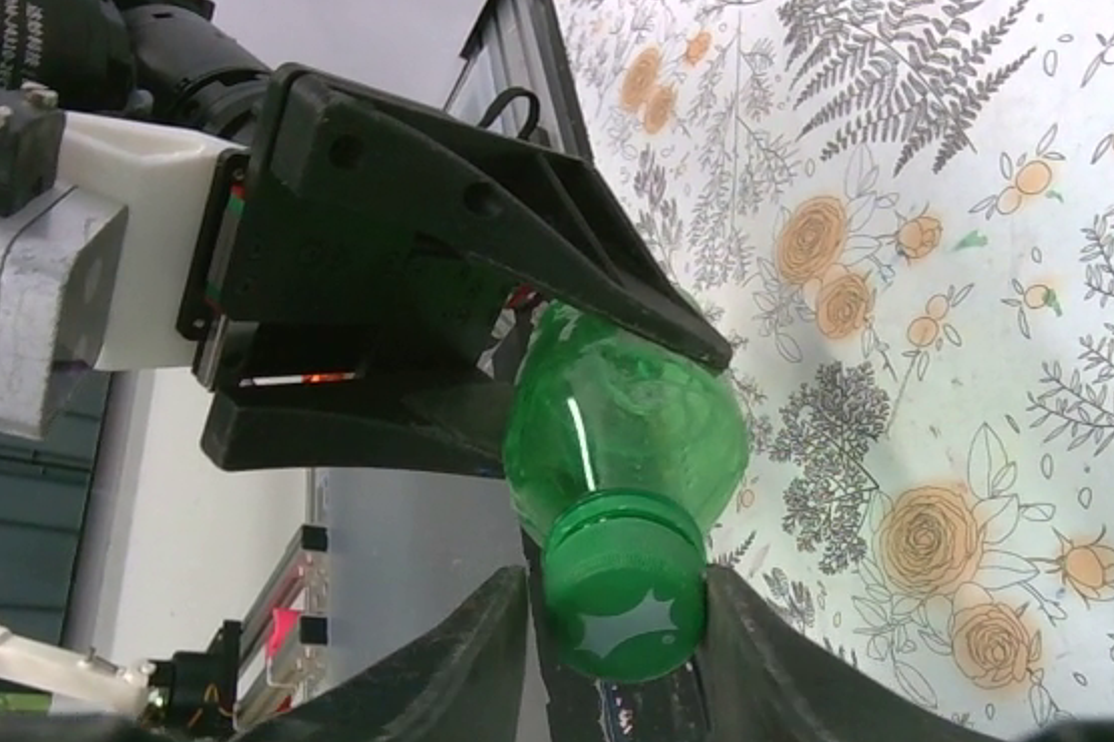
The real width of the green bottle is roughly 5 cm.
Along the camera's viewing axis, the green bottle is 16 cm out.
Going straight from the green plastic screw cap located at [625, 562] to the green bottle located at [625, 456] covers 3 cm.
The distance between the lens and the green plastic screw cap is 14 cm.
